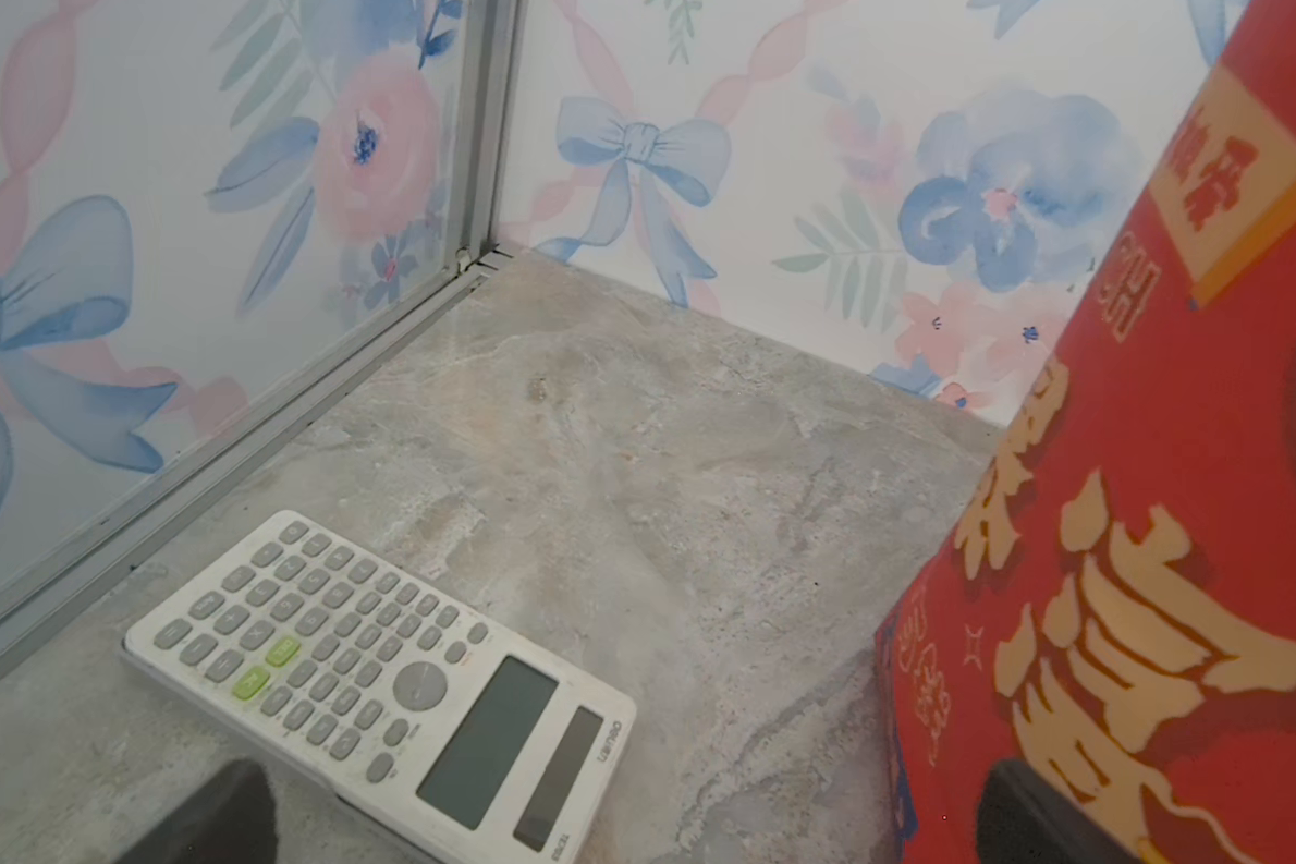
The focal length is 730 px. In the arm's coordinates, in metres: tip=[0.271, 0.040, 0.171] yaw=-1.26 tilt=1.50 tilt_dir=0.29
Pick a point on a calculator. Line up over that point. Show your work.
Calculator: at (386, 701)
Spot straight below the gripper: below the image
Gap right in the image ≈ -0.051 m
Gap up in the image ≈ 0.110 m
Image right, in the arm's axes = (cos(yaw), sin(yaw)) = (cos(-1.26), sin(-1.26)) = (0.306, -0.952)
Image up, in the arm's axes = (-sin(yaw), cos(yaw)) = (0.952, 0.306)
Move = gap right × image right + gap up × image up = -0.051 × (0.306, -0.952) + 0.110 × (0.952, 0.306) = (0.089, 0.082) m
Target = tip + move = (0.271, 0.040) + (0.089, 0.082) = (0.360, 0.122) m
Distance to move = √(0.089² + 0.082²) = 0.121 m
Lined up before the move (within 0.02 m)? 0.121 ≥ 0.02, so no
